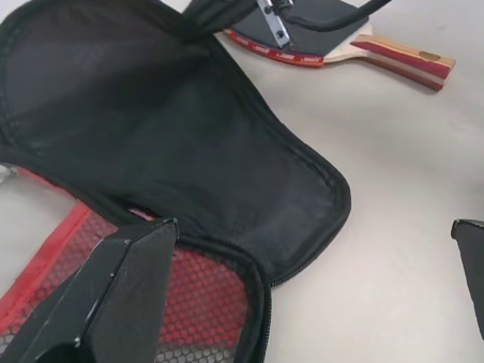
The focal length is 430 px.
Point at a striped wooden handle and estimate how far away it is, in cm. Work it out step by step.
Pixel: (428, 69)
Endpoints: (365, 52), (447, 75)
Size in pixels = √((447 − 365)² + (75 − 52)²) = 85 px
True size ≈ 8.0 cm
Depth = focal length × true size / size in pixels = 430 × 8.0 / 85 = 40.5 cm
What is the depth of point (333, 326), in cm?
22.4
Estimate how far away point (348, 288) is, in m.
0.241
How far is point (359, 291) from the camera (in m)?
0.240
